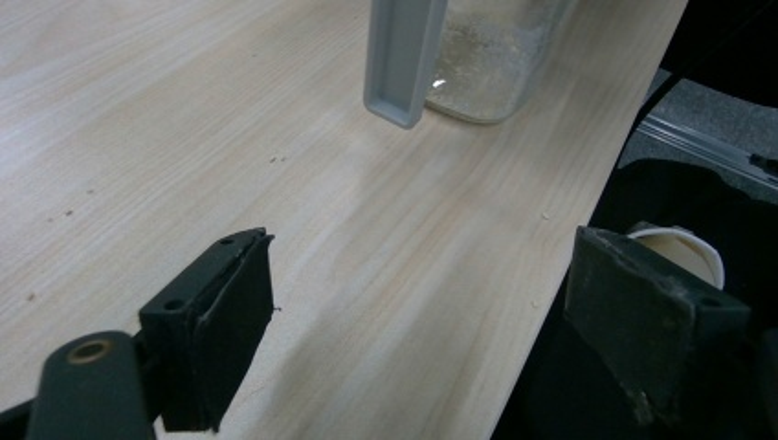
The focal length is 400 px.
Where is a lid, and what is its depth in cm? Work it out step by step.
Location: (404, 55)
Endpoints: (368, 59), (434, 64)
Size in the image = √((434 − 368)² + (64 − 59)²) = 66 px
True size ≈ 2.2 cm
Depth = focal length × true size ÷ size in the image = 400 × 2.2 ÷ 66 = 13.3 cm
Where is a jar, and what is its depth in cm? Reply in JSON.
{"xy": [500, 55], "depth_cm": 15.9}
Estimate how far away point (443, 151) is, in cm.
17.1
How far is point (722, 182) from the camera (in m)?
0.284
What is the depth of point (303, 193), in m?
0.153
